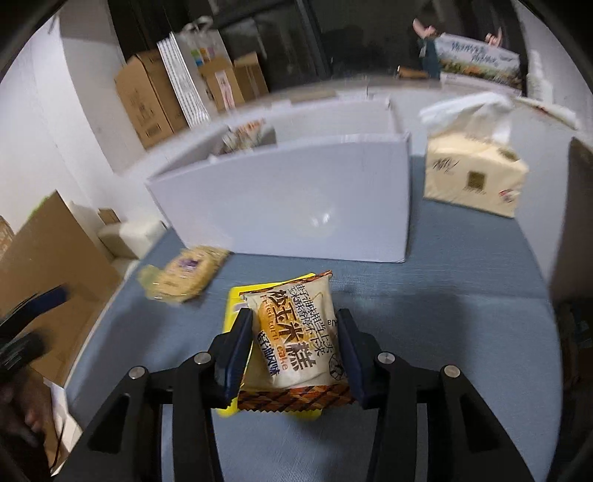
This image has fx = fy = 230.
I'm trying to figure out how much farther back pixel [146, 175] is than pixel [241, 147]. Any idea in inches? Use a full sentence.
Along the optical axis, pixel [146, 175] is offset behind pixel [241, 147] by 12.4 inches.

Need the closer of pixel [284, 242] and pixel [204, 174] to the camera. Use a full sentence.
Looking at pixel [284, 242] and pixel [204, 174], what sits nearer the lens is pixel [204, 174].

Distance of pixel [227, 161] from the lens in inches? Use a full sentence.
The distance from the camera to pixel [227, 161] comes out to 6.8 inches.

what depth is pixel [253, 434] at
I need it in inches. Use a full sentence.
Along the camera's viewing axis, pixel [253, 434] is 5.0 inches out.

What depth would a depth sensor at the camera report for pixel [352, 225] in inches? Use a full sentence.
Measured from the camera, pixel [352, 225] is 7.2 inches away.

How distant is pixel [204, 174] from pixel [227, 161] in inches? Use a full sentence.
From pixel [227, 161] to pixel [204, 174] it is 1.3 inches.

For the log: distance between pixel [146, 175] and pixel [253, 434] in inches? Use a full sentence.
Pixel [146, 175] and pixel [253, 434] are 30.5 inches apart.

